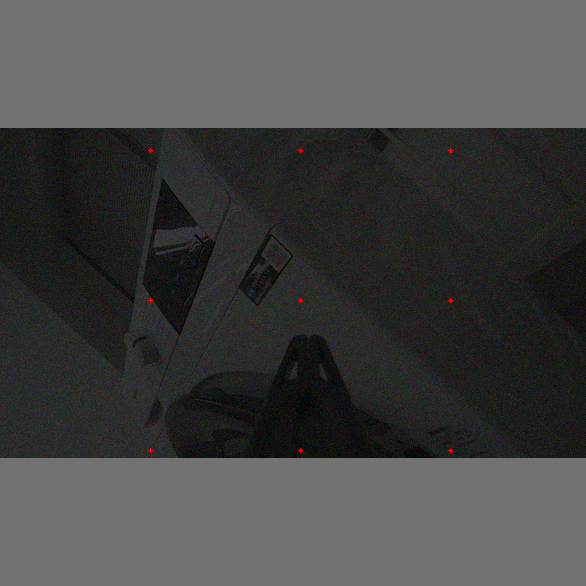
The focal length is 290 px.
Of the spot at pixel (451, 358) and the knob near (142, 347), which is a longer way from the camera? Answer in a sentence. Of the spot at pixel (451, 358) and the knob near (142, 347), the one with the larger depth is the knob near (142, 347).
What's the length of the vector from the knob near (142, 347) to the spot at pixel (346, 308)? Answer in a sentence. A string stretched from the knob near (142, 347) to the spot at pixel (346, 308) would measure 29.5 cm.
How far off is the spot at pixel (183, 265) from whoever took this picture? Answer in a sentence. Along the camera's viewing axis, the spot at pixel (183, 265) is 29.1 cm out.
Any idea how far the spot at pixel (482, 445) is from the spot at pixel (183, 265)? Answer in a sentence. The straight-line distance between the spot at pixel (482, 445) and the spot at pixel (183, 265) is 30.3 cm.
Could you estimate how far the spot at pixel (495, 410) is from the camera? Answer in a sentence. From the look of it, the spot at pixel (495, 410) is 21.8 cm from the camera.
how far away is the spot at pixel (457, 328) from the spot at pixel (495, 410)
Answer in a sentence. From the spot at pixel (495, 410) to the spot at pixel (457, 328) it is 7.8 cm.
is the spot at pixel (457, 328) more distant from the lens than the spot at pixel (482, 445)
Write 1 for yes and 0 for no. 1
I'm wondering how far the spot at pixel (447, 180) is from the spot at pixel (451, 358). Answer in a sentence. Going straight from the spot at pixel (451, 358) to the spot at pixel (447, 180) covers 80.7 cm.
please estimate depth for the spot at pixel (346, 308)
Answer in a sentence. The distance from the camera to the spot at pixel (346, 308) is 21.6 cm.
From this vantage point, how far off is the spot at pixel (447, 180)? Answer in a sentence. The distance between the lens and the spot at pixel (447, 180) is 85.2 cm.
